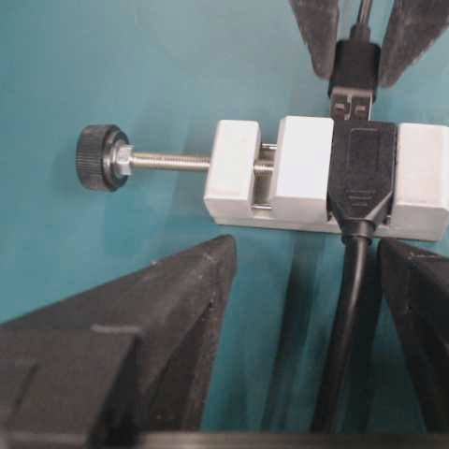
Looking at this photo, what's the depth of the small white clamp block near (229,182)? Roughly is fine.
0.16 m.
Please, the length of the small white clamp block near (229,182)? Roughly is fine.
0.03 m.
Can you tell whether the small white clamp block near (229,182) is broader than 0.03 m? (Y/N)
N.
